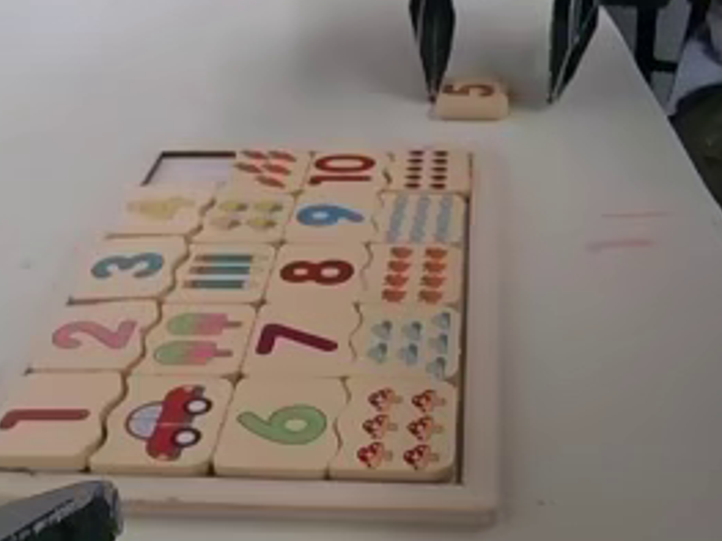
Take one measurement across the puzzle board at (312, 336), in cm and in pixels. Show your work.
Actual size ≈ 12.8 cm
Edge pixels: (28, 336), (498, 336)
Size in pixels = 498 - 28 = 470 px
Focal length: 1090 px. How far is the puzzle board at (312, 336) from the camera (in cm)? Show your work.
Distance = focal length × actual size / size in pixels = 1090 × 12.8 / 470 = 29.7 cm
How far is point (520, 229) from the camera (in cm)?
35.0
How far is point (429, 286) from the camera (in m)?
0.312
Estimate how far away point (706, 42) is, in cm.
105.1
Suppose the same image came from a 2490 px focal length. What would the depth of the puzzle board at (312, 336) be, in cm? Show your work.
Distance = focal length × actual size / size in pixels = 2490 × 12.8 / 470 = 67.8 cm
